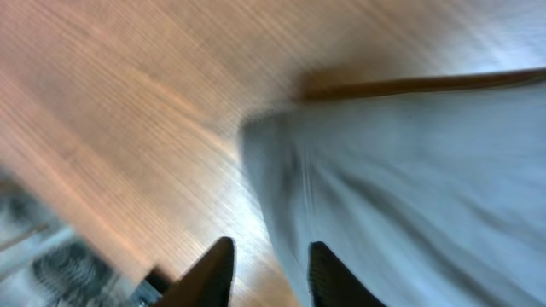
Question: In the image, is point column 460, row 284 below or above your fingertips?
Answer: below

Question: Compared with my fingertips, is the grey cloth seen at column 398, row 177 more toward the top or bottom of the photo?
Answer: top

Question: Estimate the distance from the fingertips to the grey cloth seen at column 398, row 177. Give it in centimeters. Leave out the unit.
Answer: 13

